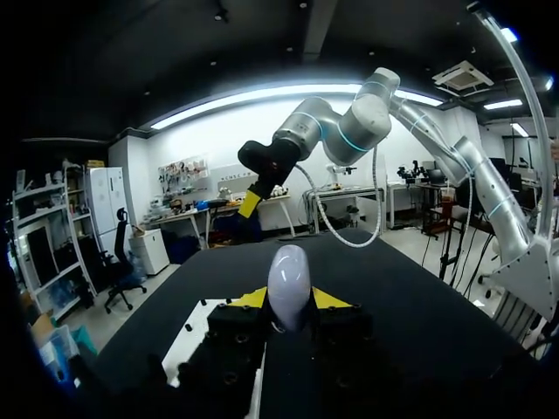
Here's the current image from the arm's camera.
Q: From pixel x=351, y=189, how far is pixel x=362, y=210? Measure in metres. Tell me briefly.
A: approx 1.12 metres
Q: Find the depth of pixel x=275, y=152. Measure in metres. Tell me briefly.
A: Around 0.34 metres.
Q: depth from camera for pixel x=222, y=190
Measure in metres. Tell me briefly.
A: Roughly 2.94 metres from the viewpoint.
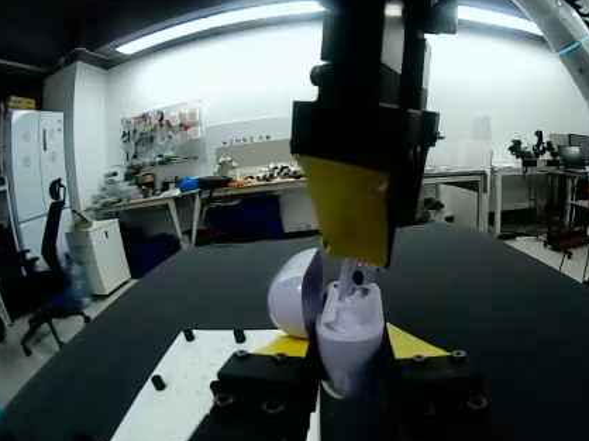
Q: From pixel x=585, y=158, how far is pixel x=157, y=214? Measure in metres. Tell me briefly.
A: approx 5.03 metres
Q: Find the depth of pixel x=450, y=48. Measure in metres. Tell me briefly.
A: Around 2.62 metres.
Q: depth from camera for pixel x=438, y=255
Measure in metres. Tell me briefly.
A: Roughly 0.46 metres from the viewpoint.
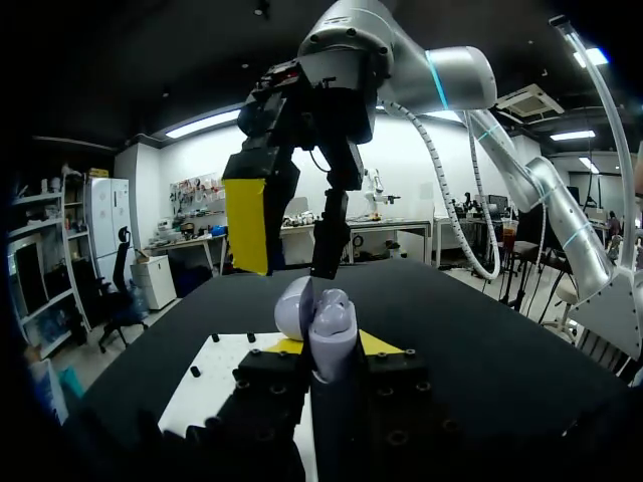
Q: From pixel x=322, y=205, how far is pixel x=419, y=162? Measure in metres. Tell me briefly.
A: approx 1.73 metres
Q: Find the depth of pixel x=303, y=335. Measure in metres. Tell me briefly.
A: Around 0.10 metres.
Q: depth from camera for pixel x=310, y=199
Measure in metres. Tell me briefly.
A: Roughly 2.97 metres from the viewpoint.
